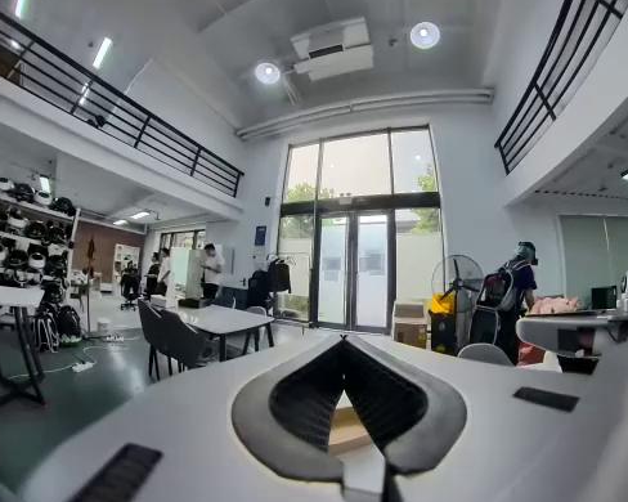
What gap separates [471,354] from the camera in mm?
744

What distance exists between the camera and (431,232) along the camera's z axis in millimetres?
3256

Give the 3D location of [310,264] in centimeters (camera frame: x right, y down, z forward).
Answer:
(-7.3, 28.9, 415.0)

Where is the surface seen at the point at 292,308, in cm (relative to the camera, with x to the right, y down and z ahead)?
(-48.4, 126.9, 427.6)

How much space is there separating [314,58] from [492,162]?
4047 mm

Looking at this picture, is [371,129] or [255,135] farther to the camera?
[255,135]

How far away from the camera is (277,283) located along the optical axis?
3986 millimetres

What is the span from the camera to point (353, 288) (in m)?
3.754

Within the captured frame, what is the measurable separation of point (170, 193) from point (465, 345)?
5.591 metres

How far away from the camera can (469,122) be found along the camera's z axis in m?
2.792

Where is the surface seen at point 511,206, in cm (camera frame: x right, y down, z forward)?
(350.0, -76.1, 234.8)

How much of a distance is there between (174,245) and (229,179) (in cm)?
363.6

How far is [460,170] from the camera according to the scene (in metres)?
2.838

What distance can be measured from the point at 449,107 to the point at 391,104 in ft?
4.479

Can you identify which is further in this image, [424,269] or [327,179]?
[327,179]

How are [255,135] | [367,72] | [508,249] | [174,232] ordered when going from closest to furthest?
[508,249]
[367,72]
[255,135]
[174,232]

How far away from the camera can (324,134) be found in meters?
4.320

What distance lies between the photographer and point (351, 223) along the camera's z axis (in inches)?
154.80

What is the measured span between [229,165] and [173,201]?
1608 mm

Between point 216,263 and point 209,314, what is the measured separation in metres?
2.903

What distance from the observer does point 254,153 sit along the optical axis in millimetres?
4963

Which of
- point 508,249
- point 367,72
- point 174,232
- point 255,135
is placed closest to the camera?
point 508,249

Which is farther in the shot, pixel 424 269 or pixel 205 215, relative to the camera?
pixel 205 215
